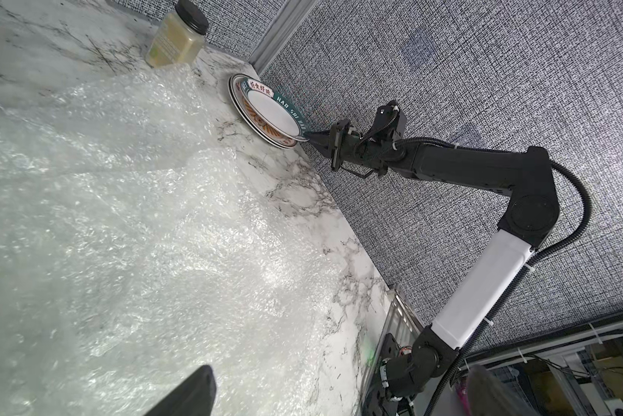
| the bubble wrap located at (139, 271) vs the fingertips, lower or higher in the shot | Higher |
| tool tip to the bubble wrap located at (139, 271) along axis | 14.8 centimetres |
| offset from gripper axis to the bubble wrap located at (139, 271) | Left 19.4 centimetres, then down 6.1 centimetres |
